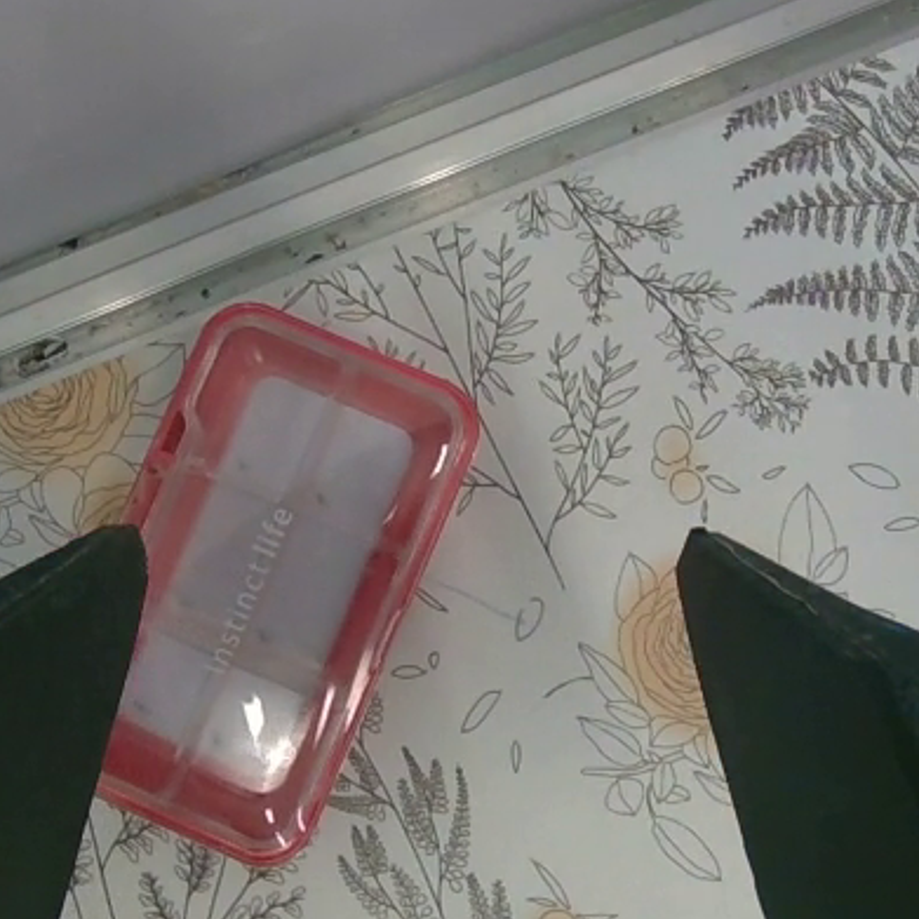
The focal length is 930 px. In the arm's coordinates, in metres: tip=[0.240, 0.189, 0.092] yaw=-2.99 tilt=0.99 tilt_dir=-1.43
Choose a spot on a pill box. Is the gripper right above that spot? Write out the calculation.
Pill box: pixel (306, 464)
Where the gripper would land: (411, 551)
Offset right in the image: about -0.025 m
Offset up in the image: about 0.021 m
Image right, in the arm's axes = (cos(yaw), sin(yaw)) = (cos(-2.99), sin(-2.99)) = (-0.989, -0.151)
Image up, in the arm's axes = (-sin(yaw), cos(yaw)) = (0.151, -0.989)
Move = offset right * image right + offset up * image up = -0.025 * (-0.989, -0.151) + 0.021 * (0.151, -0.989) = (0.028, -0.017) m
Goal = tip + move = (0.240, 0.189) + (0.028, -0.017) = (0.268, 0.172) m
Distance to move = sqrt(0.028^2 + (-0.017)^2) = 0.033 m
Lined up (within 0.02 m)? 0.033 >= 0.02, so no
